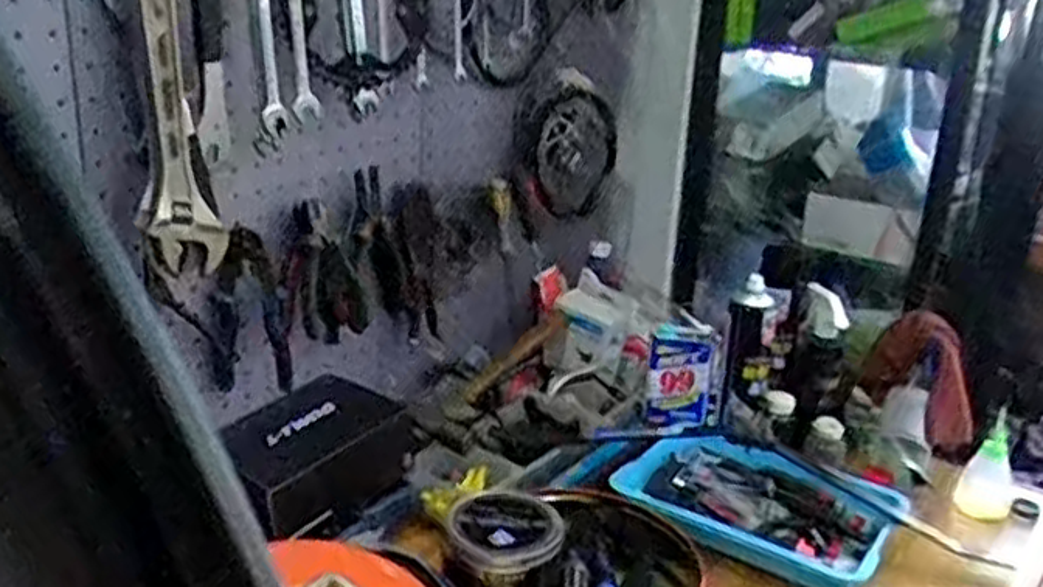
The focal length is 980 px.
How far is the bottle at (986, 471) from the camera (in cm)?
130.4
